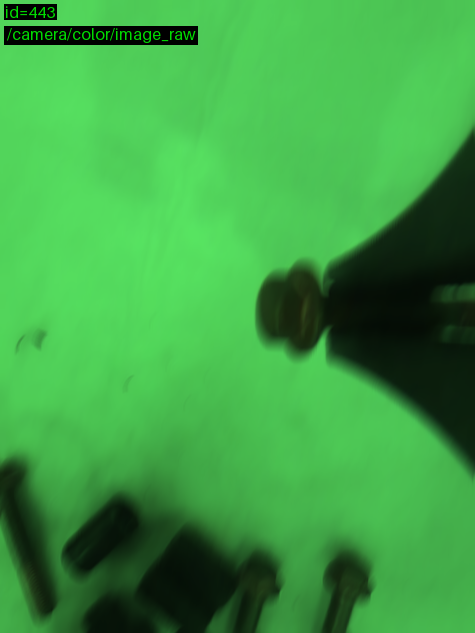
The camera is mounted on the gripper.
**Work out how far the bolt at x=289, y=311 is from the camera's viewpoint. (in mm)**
92

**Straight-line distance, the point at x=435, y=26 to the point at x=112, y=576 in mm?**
291

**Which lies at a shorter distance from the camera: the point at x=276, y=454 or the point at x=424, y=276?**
point at x=424, y=276

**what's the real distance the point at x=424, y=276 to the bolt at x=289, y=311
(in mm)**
24

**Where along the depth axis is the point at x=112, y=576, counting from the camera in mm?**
223

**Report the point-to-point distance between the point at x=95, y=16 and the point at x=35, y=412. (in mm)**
194

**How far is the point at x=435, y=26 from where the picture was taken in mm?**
220

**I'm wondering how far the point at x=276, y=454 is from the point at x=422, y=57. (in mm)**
191

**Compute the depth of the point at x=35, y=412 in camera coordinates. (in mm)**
230

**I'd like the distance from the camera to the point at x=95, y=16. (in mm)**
238

